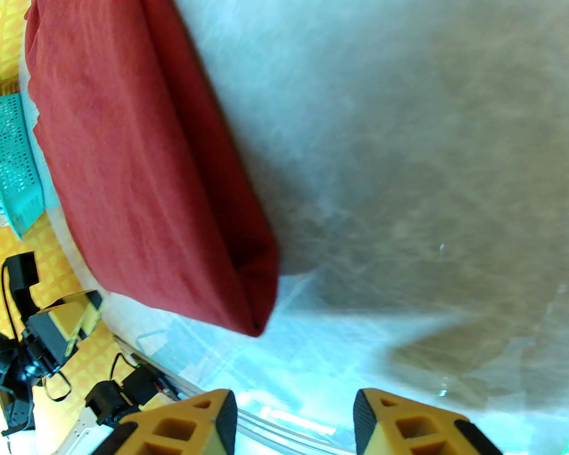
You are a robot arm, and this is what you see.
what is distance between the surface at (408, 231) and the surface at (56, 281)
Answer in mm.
roughly 817 mm

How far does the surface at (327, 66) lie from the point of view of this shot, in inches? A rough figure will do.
roughly 2 in

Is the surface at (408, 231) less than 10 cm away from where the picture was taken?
yes

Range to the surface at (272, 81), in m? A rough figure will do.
roughly 0.07 m

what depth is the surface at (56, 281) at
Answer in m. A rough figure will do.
roughly 0.59 m

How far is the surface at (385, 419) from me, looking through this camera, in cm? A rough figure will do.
roughly 6 cm

